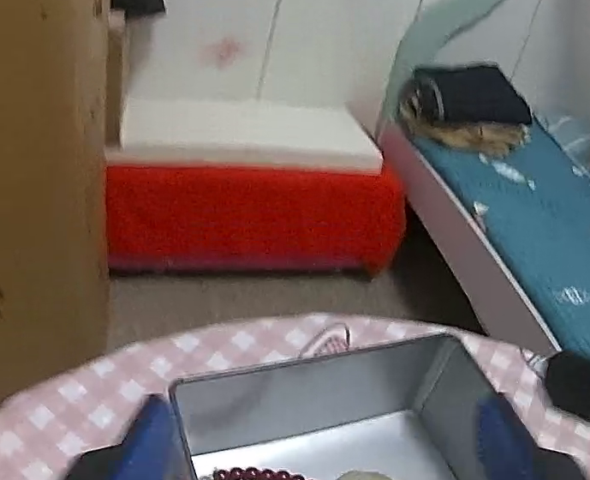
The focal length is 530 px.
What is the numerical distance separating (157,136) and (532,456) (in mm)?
1222

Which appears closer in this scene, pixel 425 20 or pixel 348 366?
pixel 348 366

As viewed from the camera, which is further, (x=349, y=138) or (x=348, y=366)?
(x=349, y=138)

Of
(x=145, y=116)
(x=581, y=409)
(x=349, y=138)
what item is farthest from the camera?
(x=349, y=138)

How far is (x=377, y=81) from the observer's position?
1537mm

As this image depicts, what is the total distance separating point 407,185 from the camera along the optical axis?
1435 mm

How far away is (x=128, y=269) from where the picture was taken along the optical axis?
1.382 meters

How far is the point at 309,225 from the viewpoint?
4.401 ft

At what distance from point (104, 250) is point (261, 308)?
44.3cm

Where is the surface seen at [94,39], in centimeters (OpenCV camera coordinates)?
(-32.3, -32.1, 76.6)

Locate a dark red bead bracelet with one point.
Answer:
(280,477)

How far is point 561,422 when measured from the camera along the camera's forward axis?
30.3 centimetres

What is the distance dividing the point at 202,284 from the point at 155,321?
0.182 meters

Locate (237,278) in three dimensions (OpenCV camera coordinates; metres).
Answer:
(-0.157, 0.104, 1.447)

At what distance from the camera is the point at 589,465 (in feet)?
0.900

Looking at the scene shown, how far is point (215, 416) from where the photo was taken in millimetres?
229

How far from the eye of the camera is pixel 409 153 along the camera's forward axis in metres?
1.414

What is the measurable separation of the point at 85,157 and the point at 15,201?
5.08 inches

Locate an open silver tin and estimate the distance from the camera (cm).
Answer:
(292, 369), 22.7 cm
